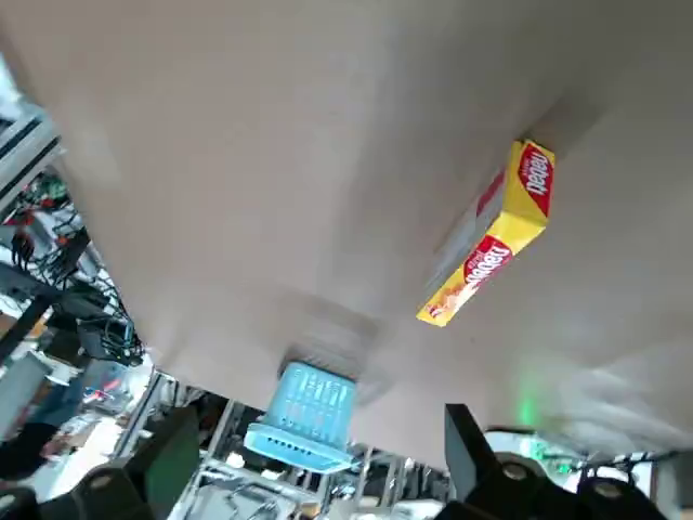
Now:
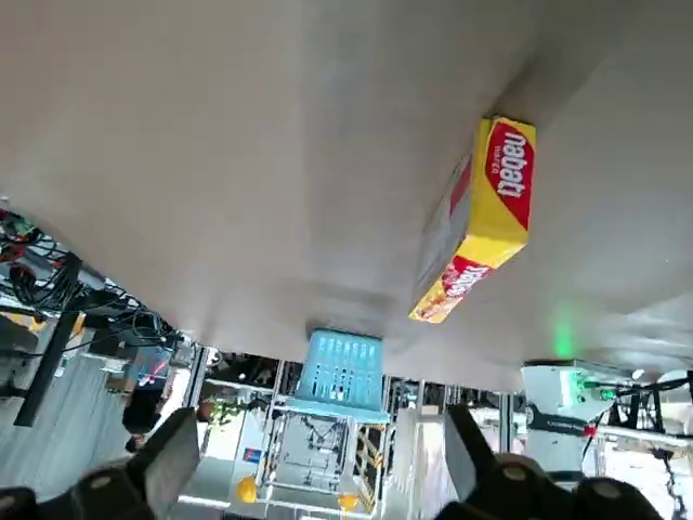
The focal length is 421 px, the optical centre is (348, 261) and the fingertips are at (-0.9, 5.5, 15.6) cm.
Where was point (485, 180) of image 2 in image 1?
[517, 179]
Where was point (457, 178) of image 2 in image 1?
[486, 188]
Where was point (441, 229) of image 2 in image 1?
[463, 231]
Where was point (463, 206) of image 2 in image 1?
[495, 200]
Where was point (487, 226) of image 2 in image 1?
[518, 208]
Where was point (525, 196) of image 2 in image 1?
[546, 196]
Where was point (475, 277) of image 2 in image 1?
[496, 261]
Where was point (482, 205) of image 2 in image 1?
[514, 194]
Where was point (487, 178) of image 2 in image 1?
[519, 177]
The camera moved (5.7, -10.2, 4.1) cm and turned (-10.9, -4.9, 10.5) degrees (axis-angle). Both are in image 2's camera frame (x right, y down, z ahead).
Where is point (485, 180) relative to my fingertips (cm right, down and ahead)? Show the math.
Match in image 1: (517, 179)
Lens distortion: small
Corrected for the turn = (517, 179) rotated by (10.9, 4.9, -10.5) degrees = (546, 50)
Disparity in y = 50 - 180 = -130 px
Pixels from centre = 50 - 261 = -211 px
Depth = (focal length * move down - pixels from centre * move ahead) / disparity = (421 * (-10.2) - (-211) * 4.1) / (-130) = (-4294.2 - (-865.1)) / (-130) = -3429.1 / (-130) = 26.4 cm
Right of the camera = (x - centre x) * depth / focal length = (485 - 348) * 26.4 / 421 = 8.6 cm
Down from the camera = (y - centre y) * depth / focal length = (180 - 261) * 26.4 / 421 = -5.1 cm
From the fingertips = (right, down, depth) - fingertips = (8.6, -5.1, 26.4) - (-0.9, 5.5, 15.6) = (9.5, -10.6, 10.8) cm
Is that point where the fingertips would close? no
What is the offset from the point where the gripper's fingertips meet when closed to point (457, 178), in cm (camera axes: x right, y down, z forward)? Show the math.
Match in image 1: (486, 188)
Lens distortion: small
Corrected for the turn = (486, 188) rotated by (10.9, 4.9, -10.5) degrees = (512, 68)
Disparity in y = 68 - 178 = -110 px
Pixels from centre = 68 - 261 = -193 px
Depth = (focal length * move down - pixels from centre * move ahead) / disparity = (421 * (-10.2) - (-193) * 4.1) / (-110) = (-4294.2 - (-791.3)) / (-110) = -3502.9 / (-110) = 31.8 cm
Right of the camera = (x - centre x) * depth / focal length = (457 - 348) * 31.8 / 421 = 8.2 cm
Down from the camera = (y - centre y) * depth / focal length = (178 - 261) * 31.8 / 421 = -6.3 cm
From the fingertips = (right, down, depth) - fingertips = (8.2, -6.3, 31.8) - (-0.9, 5.5, 15.6) = (9.1, -11.8, 16.2) cm
Is that point where the fingertips would close? no
